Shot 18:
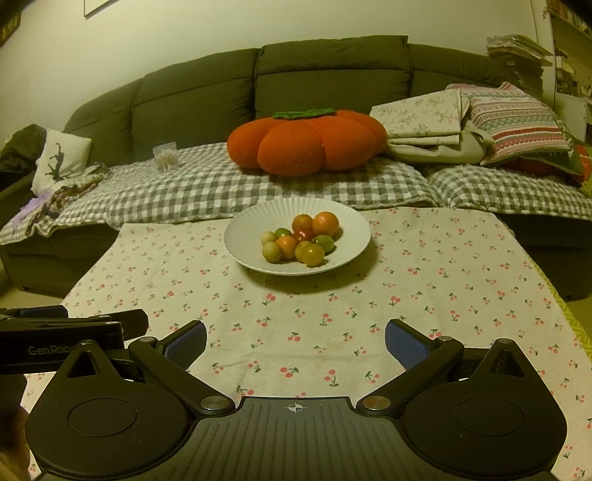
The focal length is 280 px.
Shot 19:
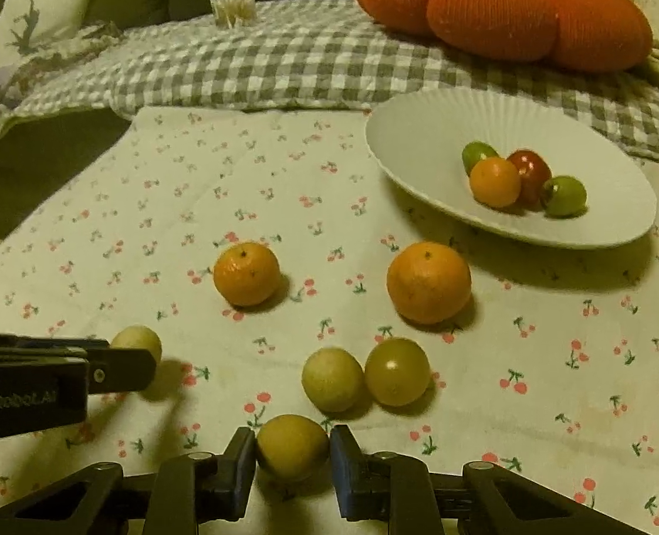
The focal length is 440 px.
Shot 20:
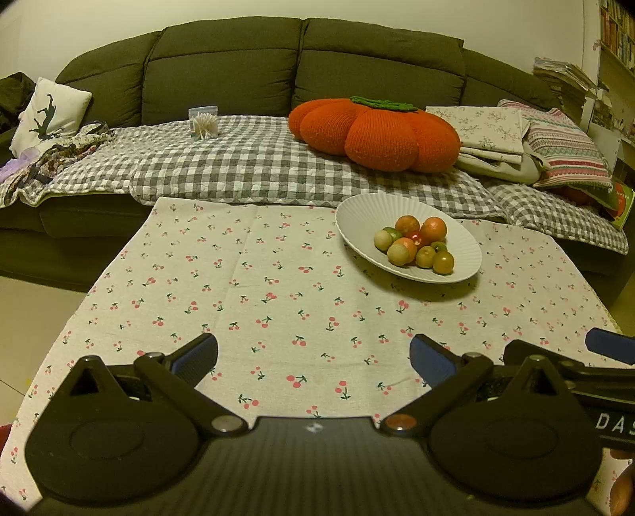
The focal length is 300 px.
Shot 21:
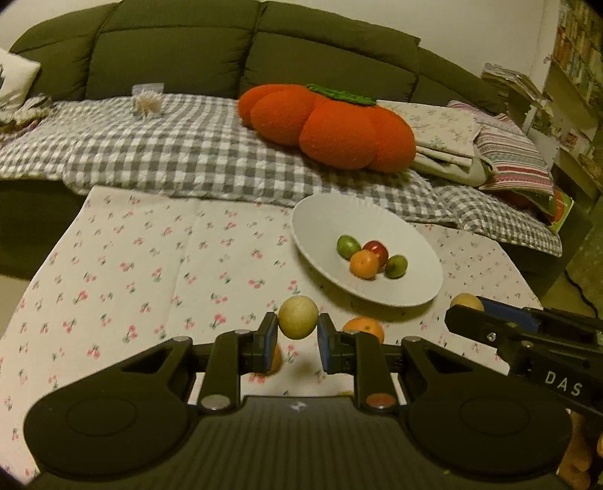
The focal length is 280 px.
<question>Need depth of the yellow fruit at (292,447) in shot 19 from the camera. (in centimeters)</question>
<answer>~12.1 centimeters</answer>
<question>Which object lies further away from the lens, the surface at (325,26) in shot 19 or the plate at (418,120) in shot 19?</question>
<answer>the surface at (325,26) in shot 19</answer>
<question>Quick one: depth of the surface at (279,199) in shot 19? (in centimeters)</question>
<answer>~31.2 centimeters</answer>
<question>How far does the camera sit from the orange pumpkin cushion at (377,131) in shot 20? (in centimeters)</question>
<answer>~44.7 centimeters</answer>
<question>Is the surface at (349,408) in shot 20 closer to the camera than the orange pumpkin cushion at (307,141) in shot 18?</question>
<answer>yes</answer>
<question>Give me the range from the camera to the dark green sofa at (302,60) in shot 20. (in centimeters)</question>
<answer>~82.5 centimeters</answer>
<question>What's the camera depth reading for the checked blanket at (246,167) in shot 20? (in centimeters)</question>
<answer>~48.1 centimeters</answer>
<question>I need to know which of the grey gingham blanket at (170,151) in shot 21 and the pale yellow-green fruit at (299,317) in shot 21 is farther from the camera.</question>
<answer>the grey gingham blanket</answer>
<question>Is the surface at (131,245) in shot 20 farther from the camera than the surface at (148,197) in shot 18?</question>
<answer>no</answer>
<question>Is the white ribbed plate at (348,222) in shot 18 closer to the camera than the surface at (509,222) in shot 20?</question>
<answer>yes</answer>
